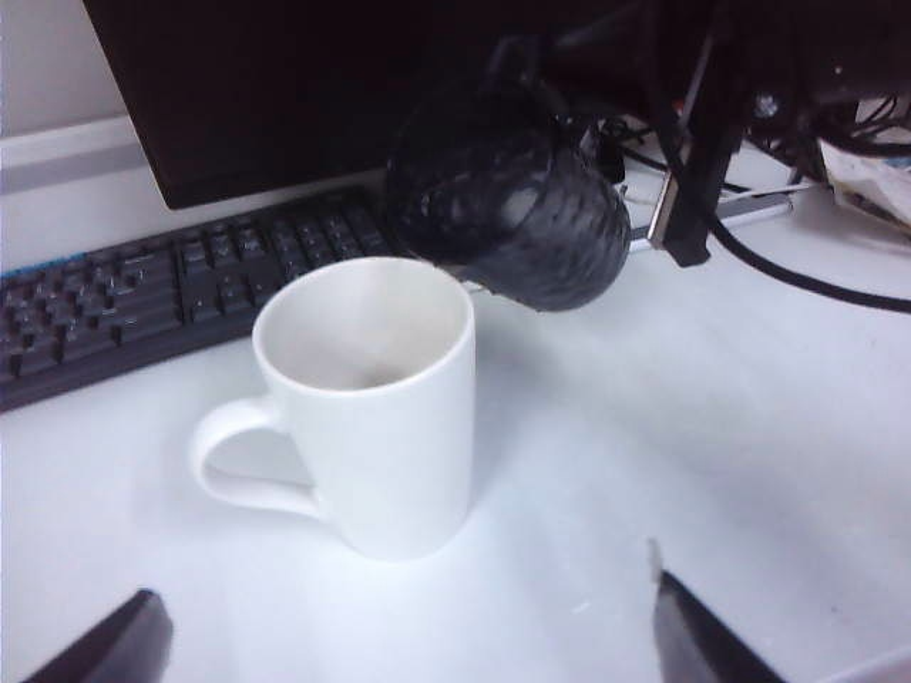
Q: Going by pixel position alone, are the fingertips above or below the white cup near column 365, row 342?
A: The fingertips appear below the white cup near column 365, row 342 in the picture.
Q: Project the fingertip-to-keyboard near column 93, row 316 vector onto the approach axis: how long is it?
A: The forward distance from the fingertips along the gripper's axis to the keyboard is 310 mm.
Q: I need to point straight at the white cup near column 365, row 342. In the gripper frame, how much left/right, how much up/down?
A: To center the white cup near column 365, row 342 on the tool axis, the gripper moves 38 mm to the left and 58 mm down.
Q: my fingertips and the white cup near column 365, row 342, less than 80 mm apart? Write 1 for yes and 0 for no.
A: 0
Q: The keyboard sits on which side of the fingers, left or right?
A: Horizontally, the keyboard is offset from the gripper to the left.
